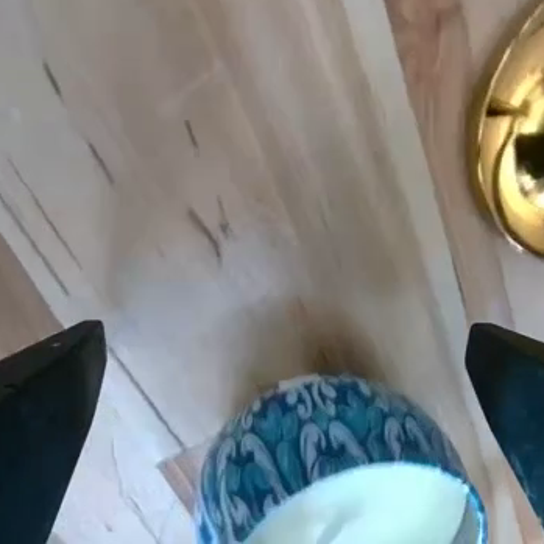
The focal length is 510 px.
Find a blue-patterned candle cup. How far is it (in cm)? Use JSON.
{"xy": [332, 468], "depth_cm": 9.4}
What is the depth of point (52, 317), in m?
0.11
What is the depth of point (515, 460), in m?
0.09
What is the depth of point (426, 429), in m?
0.11
